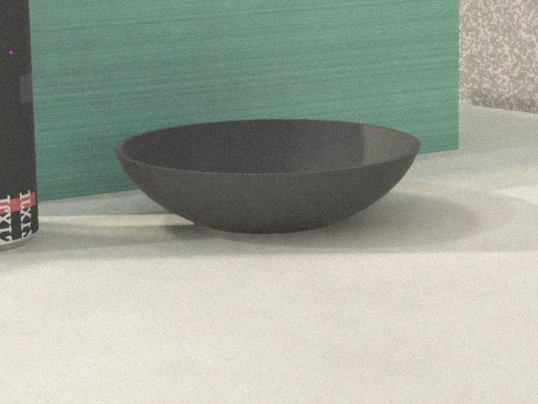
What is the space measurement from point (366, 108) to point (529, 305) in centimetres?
28.6

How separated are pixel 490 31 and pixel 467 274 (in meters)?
2.923

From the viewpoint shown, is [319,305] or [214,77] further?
[214,77]

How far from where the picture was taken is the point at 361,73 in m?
0.953

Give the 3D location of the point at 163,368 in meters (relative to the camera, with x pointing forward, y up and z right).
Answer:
(0.622, -0.054, -0.035)

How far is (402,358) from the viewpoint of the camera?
0.628 m

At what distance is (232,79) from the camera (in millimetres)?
918

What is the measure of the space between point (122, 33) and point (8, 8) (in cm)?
12.5

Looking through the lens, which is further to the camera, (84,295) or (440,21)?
(440,21)

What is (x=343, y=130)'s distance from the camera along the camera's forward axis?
2.892ft

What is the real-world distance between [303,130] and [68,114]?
110 mm

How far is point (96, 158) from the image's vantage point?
890 mm

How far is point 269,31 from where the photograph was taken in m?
0.923

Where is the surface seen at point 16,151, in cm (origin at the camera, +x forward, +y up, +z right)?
(77.8, 2.1, -10.3)

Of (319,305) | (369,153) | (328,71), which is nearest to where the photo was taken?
(319,305)

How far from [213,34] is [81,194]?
10.0 centimetres

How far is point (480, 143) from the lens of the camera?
1006mm

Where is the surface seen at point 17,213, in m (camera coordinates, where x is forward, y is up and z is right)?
(0.783, -0.005, -0.104)

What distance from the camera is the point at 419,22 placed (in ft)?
3.165

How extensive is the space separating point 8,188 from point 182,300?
4.41 inches

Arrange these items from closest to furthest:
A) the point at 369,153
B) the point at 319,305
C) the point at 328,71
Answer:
1. the point at 319,305
2. the point at 369,153
3. the point at 328,71

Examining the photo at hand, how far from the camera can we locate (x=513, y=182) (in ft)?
2.971
